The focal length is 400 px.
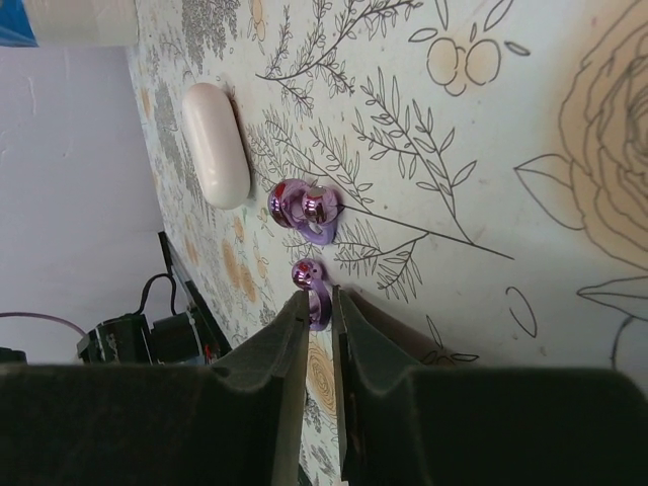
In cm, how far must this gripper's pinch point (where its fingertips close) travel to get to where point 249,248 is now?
11.2

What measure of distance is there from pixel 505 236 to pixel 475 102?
0.03m

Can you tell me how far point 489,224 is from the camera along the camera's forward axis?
8.3 cm

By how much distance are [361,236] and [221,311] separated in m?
0.31

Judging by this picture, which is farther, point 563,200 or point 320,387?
point 320,387

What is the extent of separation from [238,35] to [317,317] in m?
0.13

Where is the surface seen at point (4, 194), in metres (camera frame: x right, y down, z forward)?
(-0.517, -0.085, 0.635)

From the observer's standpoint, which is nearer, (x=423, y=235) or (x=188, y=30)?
(x=423, y=235)

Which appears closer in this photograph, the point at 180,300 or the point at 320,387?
the point at 320,387

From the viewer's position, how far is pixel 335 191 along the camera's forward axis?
0.14 metres

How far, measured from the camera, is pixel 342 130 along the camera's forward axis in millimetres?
124

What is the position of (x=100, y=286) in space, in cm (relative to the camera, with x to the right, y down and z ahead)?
(-42.7, 7.4, 75.4)

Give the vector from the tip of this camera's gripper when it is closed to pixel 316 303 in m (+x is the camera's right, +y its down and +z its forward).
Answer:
(-0.002, 0.002, 0.005)

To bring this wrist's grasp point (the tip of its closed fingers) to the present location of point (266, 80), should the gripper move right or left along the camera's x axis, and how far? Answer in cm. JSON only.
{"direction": "left", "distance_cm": 2.3}

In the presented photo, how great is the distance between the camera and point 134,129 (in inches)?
27.28

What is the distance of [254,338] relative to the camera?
9.6 cm

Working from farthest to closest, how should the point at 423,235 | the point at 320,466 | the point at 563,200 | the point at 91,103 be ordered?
the point at 91,103 → the point at 320,466 → the point at 423,235 → the point at 563,200

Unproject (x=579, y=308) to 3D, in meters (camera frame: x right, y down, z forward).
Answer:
(0.045, 0.011, 0.070)

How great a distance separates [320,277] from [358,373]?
8.7 centimetres

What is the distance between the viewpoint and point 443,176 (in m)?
0.09

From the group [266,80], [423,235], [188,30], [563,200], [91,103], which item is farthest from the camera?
[91,103]

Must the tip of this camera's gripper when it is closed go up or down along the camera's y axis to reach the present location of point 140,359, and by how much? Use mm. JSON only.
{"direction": "down", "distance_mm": 115}

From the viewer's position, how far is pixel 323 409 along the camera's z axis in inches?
7.96

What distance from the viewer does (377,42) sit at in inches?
3.92

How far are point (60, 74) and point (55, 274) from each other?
34.1 cm

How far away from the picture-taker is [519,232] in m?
0.08
